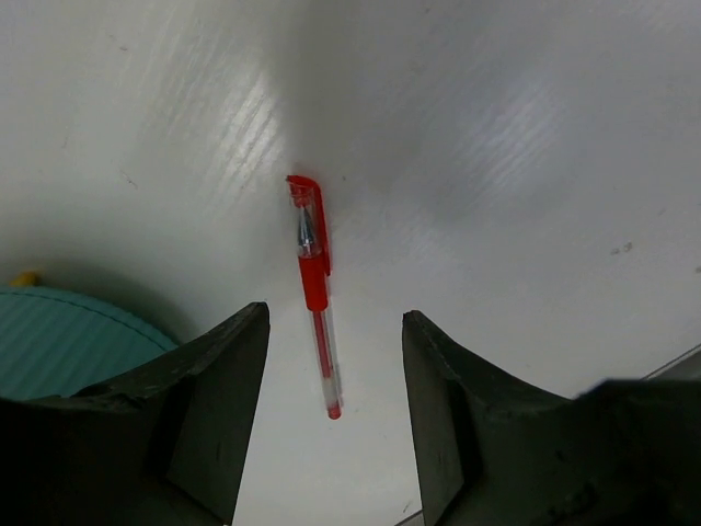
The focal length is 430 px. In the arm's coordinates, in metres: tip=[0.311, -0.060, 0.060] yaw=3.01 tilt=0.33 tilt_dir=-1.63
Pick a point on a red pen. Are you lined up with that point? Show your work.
Red pen: at (312, 236)
Spot straight below the gripper: (340, 246)
Gap right in the picture: about -0.012 m
Gap up in the picture: about 0.007 m
Picture right, in the arm's axes = (cos(yaw), sin(yaw)) = (cos(3.01), sin(3.01)) = (-0.991, 0.131)
Picture up, in the arm's axes = (-sin(yaw), cos(yaw)) = (-0.131, -0.991)
Move = gap right * picture right + gap up * picture up = -0.012 * (-0.991, 0.131) + 0.007 * (-0.131, -0.991) = (0.011, -0.009) m
Target = tip + move = (0.311, -0.060) + (0.011, -0.009) = (0.322, -0.069) m
Distance to move = sqrt(0.011^2 + (-0.009)^2) = 0.014 m
Lined up (within 0.02 m)? 0.014 < 0.02, so yes
